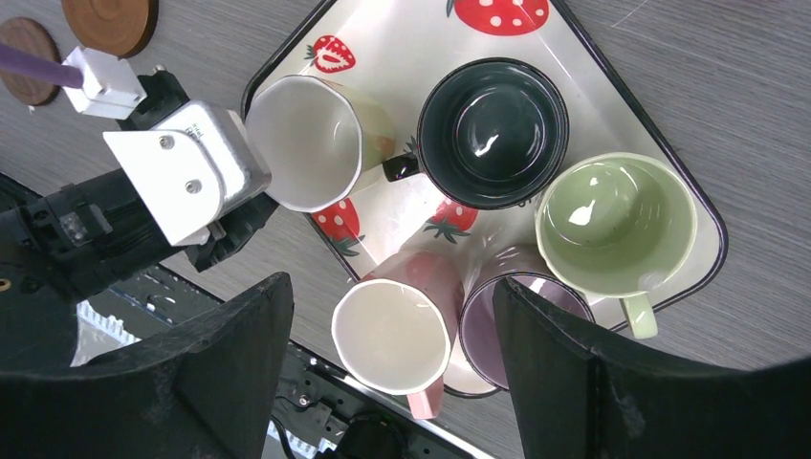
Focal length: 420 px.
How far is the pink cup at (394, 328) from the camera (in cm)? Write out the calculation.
True size ≈ 8.2 cm
Edge pixels: (334, 315), (453, 342)
Size in the image = √((453 - 334)² + (342 - 315)²) = 122 px
Depth = focal length · true size / size in the image = 420 · 8.2 / 122 = 28.2 cm
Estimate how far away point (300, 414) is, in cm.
44.8
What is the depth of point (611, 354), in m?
0.077
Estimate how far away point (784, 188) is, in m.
0.288
